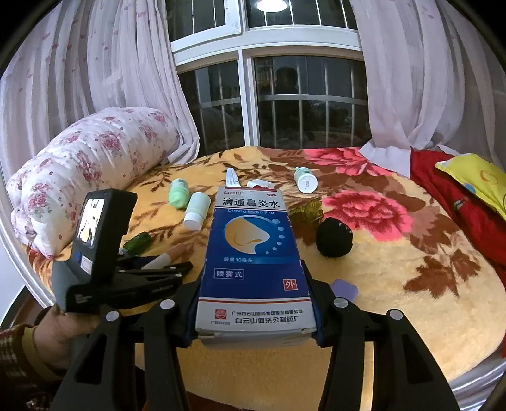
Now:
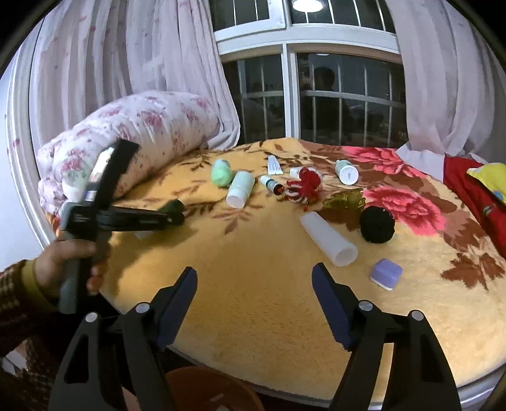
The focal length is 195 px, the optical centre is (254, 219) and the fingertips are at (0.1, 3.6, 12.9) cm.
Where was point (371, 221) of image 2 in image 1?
[326, 238]
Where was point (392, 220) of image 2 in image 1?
[349, 234]
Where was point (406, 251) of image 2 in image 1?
[367, 263]
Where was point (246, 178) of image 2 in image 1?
[201, 199]
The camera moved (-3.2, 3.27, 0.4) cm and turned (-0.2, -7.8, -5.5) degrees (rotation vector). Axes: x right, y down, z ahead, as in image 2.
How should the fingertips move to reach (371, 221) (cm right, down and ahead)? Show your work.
Same point in image 1: (326, 238)
Lens distortion: large, but it has little effect on this depth
Corrected for the turn = (326, 238) rotated by (0.2, 7.8, 5.5) degrees = (356, 247)
Parallax in y = 247 - 221 = 26 px
Pixels from centre = 247 - 219 = 28 px
Depth = (focal length * move down - pixels from centre * move ahead) / parallax = (195 * 3.27 - 28 * 0.4) / 26 = (637.65 - 11.2) / 26 = 626.45 / 26 = 24.1 cm
Right of the camera: about 16.5 cm
Down from the camera: about 0.3 cm
From the fingertips = (right, down, depth) - fingertips = (16.5, 0.3, 24.1) - (0.1, 3.6, 12.9) = (16.4, -3.3, 11.2) cm
Between the fingers? no
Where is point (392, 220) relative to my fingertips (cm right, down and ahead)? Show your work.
Same point in image 1: (349, 234)
Lens distortion: too large to triangulate
Depth by eye: about 22.1 cm
Right of the camera: about 19.1 cm
Down from the camera: about 0.1 cm
From the fingertips = (right, down, depth) - fingertips = (19.1, 0.1, 22.1) - (0.1, 3.6, 12.9) = (19.0, -3.5, 9.2) cm
Between the fingers? no
